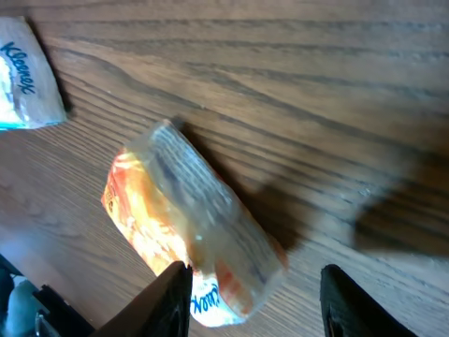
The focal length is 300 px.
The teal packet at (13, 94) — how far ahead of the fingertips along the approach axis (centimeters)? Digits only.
7.1
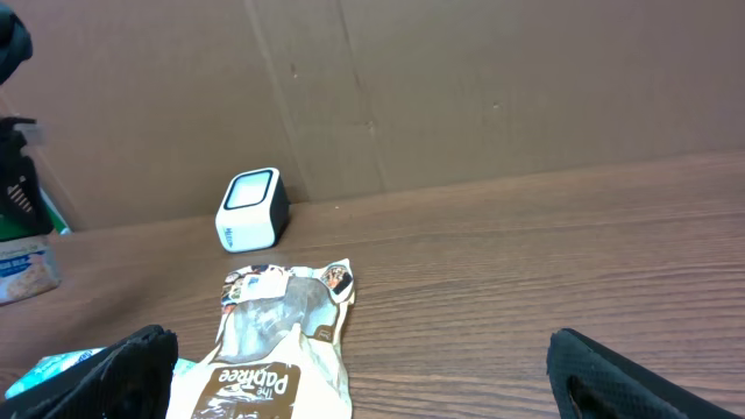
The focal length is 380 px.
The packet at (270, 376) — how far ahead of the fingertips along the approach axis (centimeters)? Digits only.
13.5
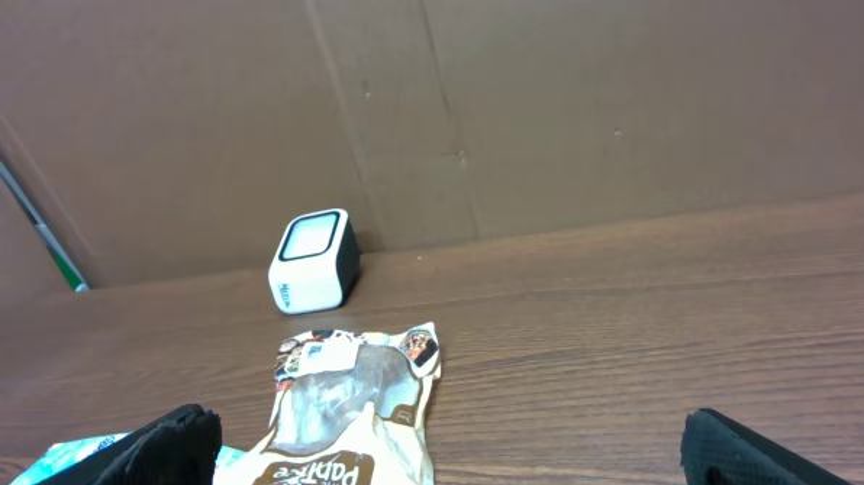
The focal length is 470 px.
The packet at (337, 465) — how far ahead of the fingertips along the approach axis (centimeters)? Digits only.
13.7
